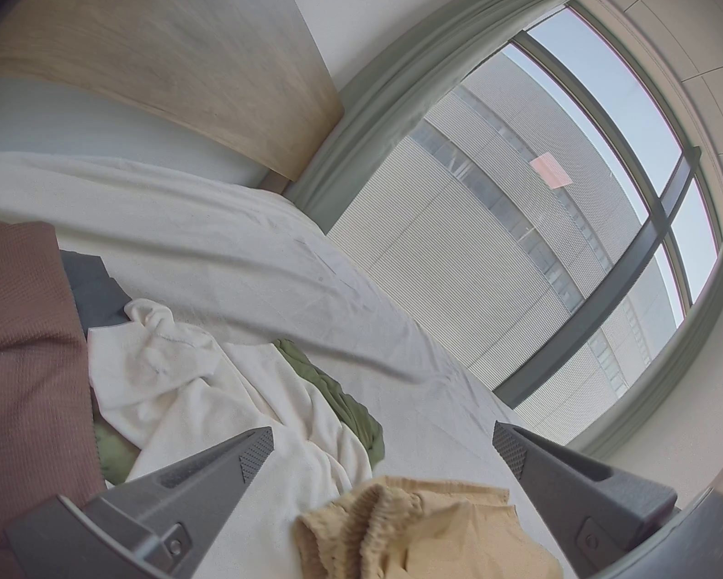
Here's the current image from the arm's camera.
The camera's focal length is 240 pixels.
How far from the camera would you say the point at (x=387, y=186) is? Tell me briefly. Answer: Seen from the camera, the point at (x=387, y=186) lies at a depth of 109.7 centimetres.
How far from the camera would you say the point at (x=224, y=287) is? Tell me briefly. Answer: Seen from the camera, the point at (x=224, y=287) lies at a depth of 28.5 centimetres.
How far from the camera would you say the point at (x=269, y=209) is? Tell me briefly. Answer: Seen from the camera, the point at (x=269, y=209) lies at a depth of 69.6 centimetres.
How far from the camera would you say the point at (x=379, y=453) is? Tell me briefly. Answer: Seen from the camera, the point at (x=379, y=453) lies at a depth of 22.1 centimetres.
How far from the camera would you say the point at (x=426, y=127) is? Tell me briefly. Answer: Seen from the camera, the point at (x=426, y=127) lies at a depth of 103.5 centimetres.
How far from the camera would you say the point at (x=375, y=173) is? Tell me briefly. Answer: Seen from the camera, the point at (x=375, y=173) lies at a depth of 109.2 centimetres.
